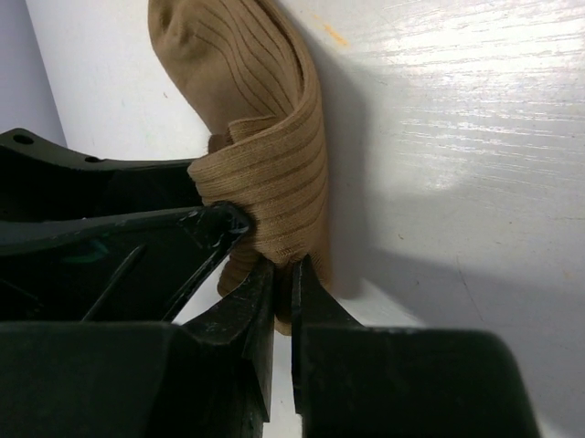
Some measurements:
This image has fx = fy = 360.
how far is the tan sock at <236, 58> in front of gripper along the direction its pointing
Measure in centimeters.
About 7.0 centimeters along the axis.
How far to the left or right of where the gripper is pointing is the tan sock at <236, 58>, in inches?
About 0.9 inches to the left, I think.
